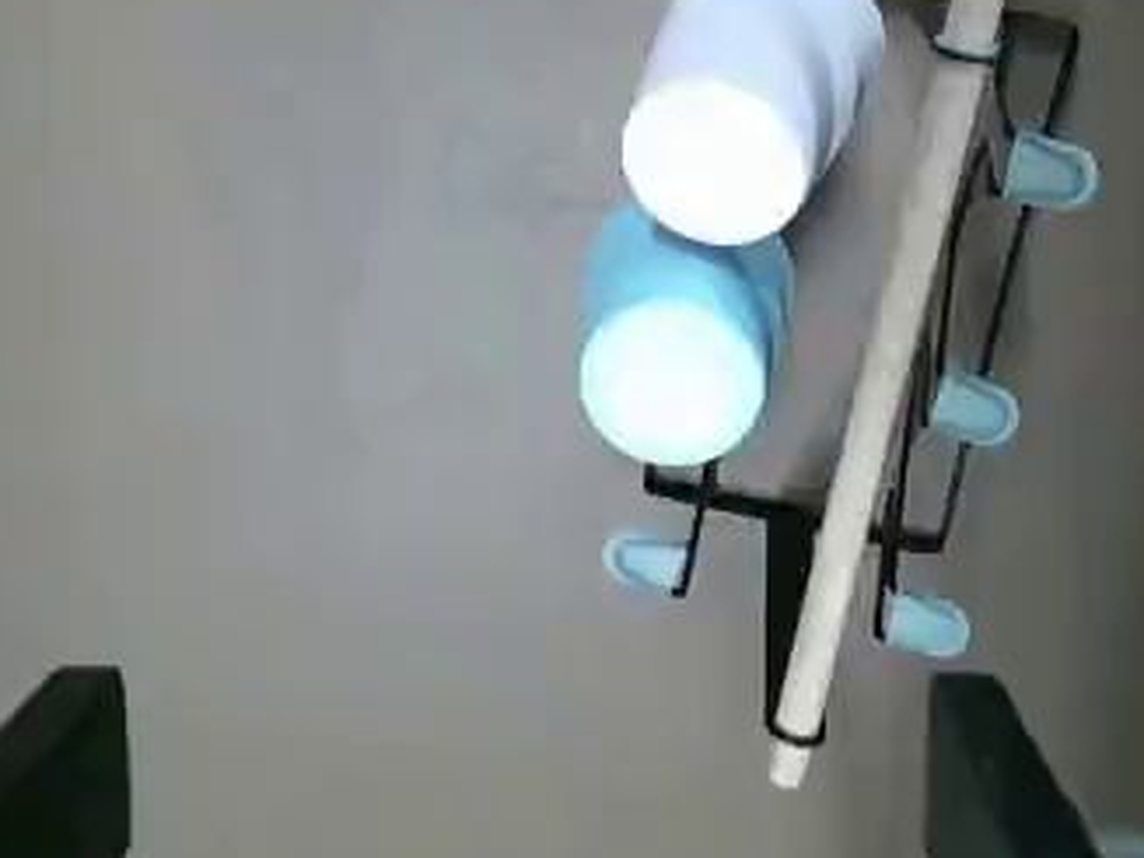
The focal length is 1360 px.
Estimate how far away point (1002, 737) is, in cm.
12.1
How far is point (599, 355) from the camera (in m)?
0.414
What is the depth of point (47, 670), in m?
0.651
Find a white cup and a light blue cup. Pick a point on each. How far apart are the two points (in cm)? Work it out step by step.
White cup: at (767, 40), depth: about 40.9 cm
Light blue cup: at (683, 316), depth: about 40.6 cm
Difference across the image: about 8.7 cm
Depth difference = 40.9 - 40.6 = 0.3 cm
Total distance = sqrt(difference across the image^2 + depth difference^2) = sqrt(8.7^2 + 0.3^2) = 8.7 cm
